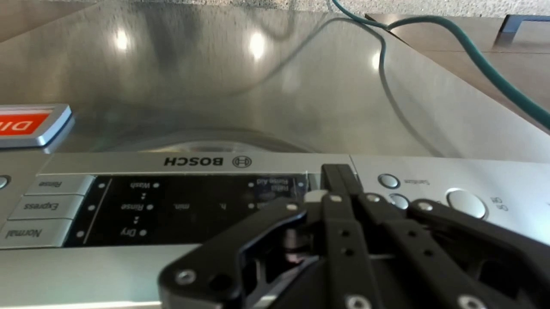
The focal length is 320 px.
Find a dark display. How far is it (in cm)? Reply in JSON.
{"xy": [189, 214], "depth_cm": 16.1}
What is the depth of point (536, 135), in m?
0.287
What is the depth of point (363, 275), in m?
0.077
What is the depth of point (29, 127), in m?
0.224
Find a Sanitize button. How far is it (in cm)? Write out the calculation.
Location: (388, 180)
Edge pixels: (378, 176), (399, 186)
Size in pixels = √((399 - 378)² + (186 - 176)²) = 23 px
Physical size ≈ 1.3 cm
Depth = focal length · physical size / size in pixels = 320 · 1.3 / 23 = 18.1 cm
